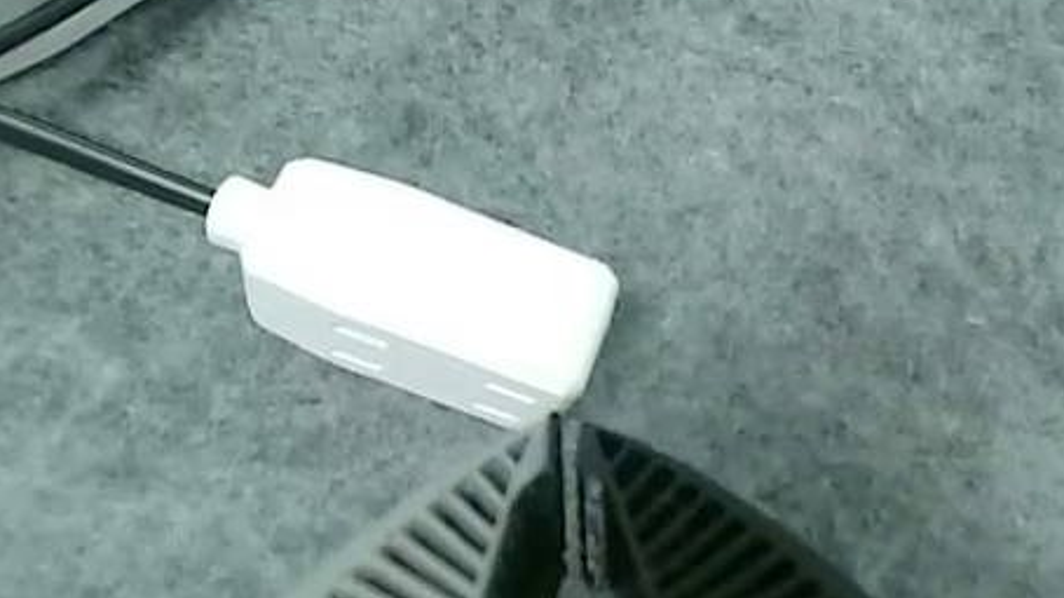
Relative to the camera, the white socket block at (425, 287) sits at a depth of 14 centimeters.
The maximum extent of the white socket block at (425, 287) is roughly 6 centimeters.
